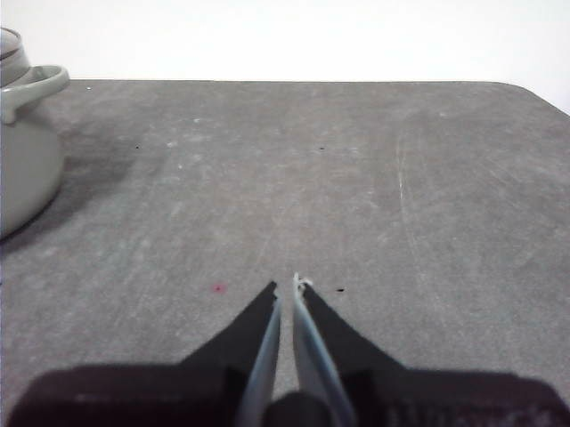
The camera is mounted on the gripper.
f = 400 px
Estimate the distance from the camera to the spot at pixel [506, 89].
Around 691 mm.
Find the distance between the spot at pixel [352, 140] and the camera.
Around 512 mm.
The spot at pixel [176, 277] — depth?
Around 304 mm.
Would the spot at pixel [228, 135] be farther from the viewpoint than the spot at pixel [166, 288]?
Yep.
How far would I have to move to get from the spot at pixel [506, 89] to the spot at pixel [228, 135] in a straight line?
Around 493 mm.
